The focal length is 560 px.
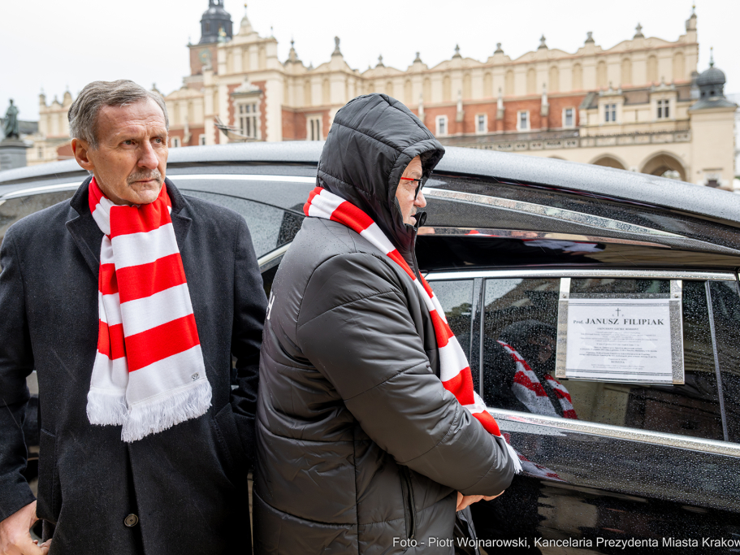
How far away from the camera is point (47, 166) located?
2.55 metres

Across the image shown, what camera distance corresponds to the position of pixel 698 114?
109 feet

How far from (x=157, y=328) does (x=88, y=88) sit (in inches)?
24.8

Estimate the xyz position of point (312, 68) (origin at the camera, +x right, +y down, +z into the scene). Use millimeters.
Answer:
(-4891, -17667, 47333)

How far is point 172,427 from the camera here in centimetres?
145

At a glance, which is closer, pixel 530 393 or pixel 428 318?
pixel 428 318

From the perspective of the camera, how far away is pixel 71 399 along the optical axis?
141 centimetres

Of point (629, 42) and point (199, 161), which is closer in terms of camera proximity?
point (199, 161)

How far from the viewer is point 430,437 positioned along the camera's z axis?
1.19 meters

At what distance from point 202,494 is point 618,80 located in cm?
4737

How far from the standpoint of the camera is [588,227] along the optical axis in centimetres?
155

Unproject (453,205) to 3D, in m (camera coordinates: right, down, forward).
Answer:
(0.26, -0.22, 1.72)

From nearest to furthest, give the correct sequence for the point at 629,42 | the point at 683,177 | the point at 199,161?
the point at 199,161
the point at 683,177
the point at 629,42

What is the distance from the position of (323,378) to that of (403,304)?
0.24m

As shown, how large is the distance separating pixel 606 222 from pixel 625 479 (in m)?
0.66

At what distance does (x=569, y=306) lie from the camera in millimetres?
1534

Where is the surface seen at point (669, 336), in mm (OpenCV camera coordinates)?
(761, 151, 1443)

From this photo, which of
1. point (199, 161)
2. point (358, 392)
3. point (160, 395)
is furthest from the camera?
point (199, 161)

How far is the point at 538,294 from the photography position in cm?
157

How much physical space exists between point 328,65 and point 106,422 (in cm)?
4821

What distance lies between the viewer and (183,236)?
1548 mm

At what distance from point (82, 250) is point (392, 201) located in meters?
0.83

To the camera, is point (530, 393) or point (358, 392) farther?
point (530, 393)
